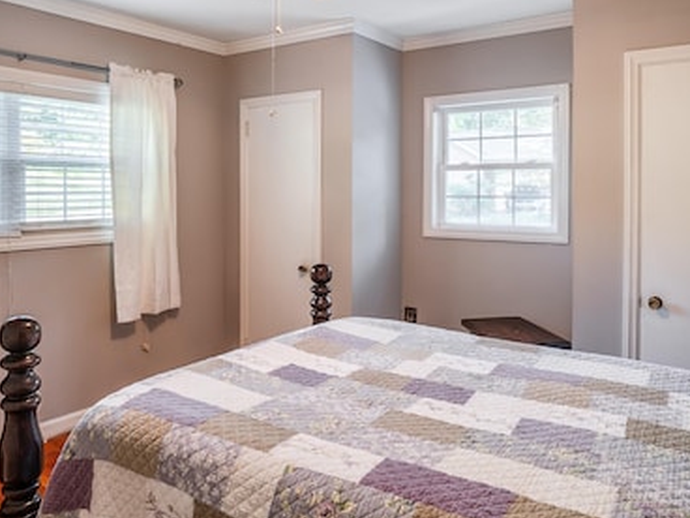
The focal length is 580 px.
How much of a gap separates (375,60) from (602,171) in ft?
5.72

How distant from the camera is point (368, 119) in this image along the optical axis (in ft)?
12.7

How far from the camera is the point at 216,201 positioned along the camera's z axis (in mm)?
4332

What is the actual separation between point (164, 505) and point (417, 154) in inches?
129

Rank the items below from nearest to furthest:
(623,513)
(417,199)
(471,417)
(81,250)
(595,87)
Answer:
(623,513), (471,417), (595,87), (81,250), (417,199)

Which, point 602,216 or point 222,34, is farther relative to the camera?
point 222,34

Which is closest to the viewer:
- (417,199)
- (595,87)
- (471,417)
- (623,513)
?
(623,513)

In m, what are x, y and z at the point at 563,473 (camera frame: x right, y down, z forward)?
(0.45, 0.44, 1.26)

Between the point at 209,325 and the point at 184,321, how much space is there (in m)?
0.24

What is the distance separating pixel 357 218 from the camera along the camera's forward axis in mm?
3839

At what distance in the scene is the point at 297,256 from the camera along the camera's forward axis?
405 cm

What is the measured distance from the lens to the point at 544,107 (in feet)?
12.4

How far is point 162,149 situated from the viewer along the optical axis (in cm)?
373

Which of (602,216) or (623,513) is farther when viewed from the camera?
(602,216)

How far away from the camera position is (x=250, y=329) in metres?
4.33

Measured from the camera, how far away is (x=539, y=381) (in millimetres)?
1822

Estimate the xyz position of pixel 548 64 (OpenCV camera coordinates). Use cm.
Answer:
(130, -125, 367)

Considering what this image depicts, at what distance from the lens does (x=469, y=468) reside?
1287mm

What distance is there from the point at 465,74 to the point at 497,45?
0.90 ft

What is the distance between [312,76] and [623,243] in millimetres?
2194

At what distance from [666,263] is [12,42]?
3.53 m

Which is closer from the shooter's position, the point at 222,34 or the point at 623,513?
the point at 623,513

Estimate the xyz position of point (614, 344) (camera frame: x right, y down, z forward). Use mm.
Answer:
(1333, 415, 2976)
